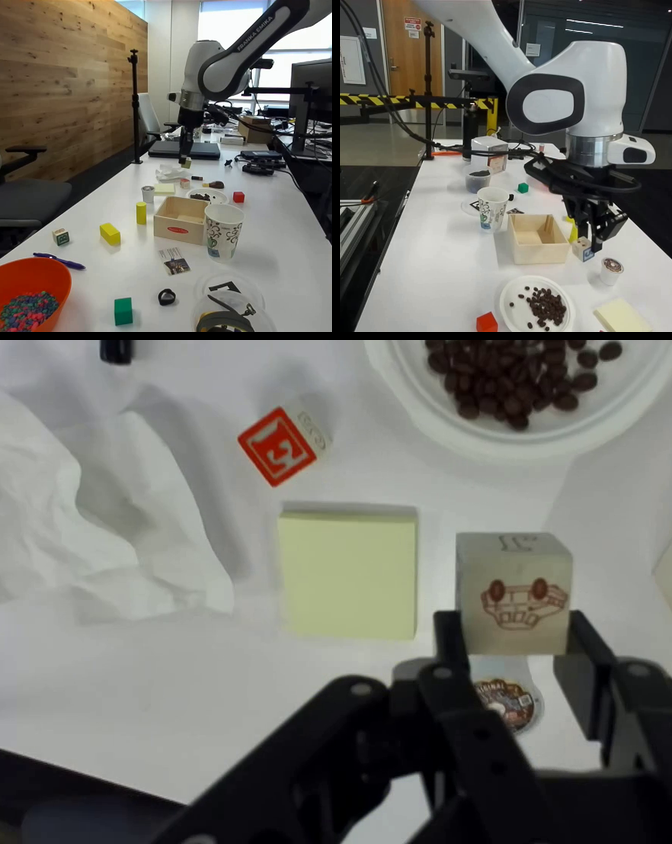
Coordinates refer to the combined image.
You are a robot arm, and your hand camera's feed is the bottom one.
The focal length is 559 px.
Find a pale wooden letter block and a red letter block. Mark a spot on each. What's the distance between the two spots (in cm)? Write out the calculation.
Pale wooden letter block: pixel (517, 604), depth ≈ 15.5 cm
Red letter block: pixel (277, 446), depth ≈ 26.6 cm
Offset across the image ≈ 11.6 cm
Depth offset = 26.6 - 15.5 = 11.1 cm
Total distance = √(offset across the image² + depth offset²) = √(11.6² + 11.1²) = 16.1 cm
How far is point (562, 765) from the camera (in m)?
0.380
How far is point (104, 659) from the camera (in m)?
0.383
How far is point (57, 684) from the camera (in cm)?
40.0
